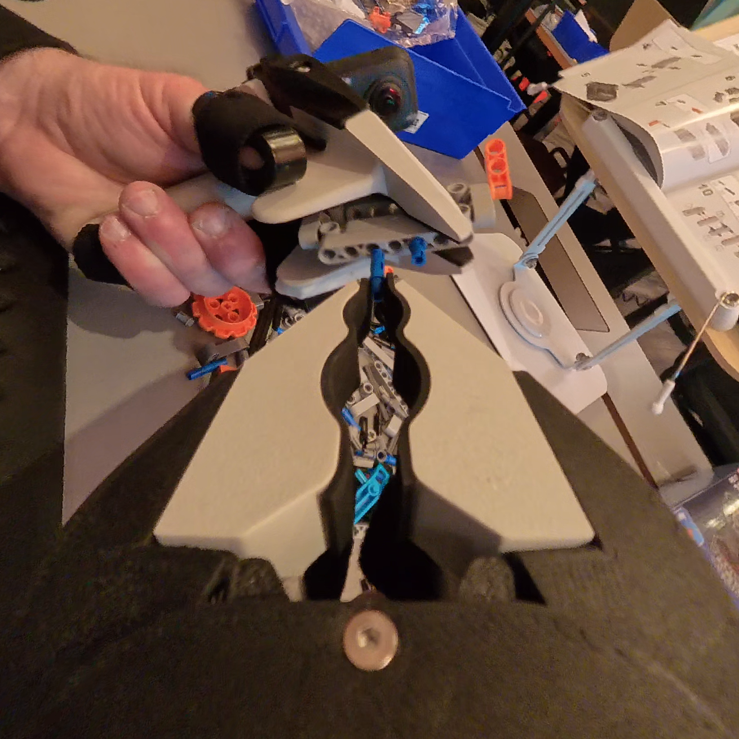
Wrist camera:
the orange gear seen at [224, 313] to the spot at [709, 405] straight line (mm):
1405
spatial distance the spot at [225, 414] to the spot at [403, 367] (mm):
41
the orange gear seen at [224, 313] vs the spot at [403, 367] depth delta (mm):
175
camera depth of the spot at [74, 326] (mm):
239
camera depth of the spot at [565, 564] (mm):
64
